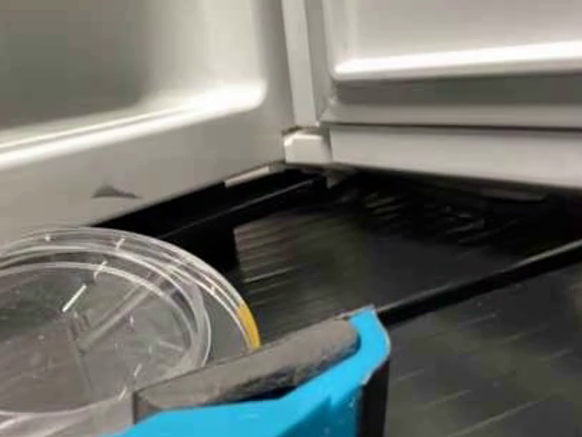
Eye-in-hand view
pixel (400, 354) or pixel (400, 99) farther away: Pixel (400, 99).
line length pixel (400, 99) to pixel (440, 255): 6.8 cm.
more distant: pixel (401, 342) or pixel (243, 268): Pixel (243, 268).
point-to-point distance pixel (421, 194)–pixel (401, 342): 17.7 cm.
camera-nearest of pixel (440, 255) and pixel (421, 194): Pixel (440, 255).
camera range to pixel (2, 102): 48.0 cm.
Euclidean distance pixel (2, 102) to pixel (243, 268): 28.4 cm.
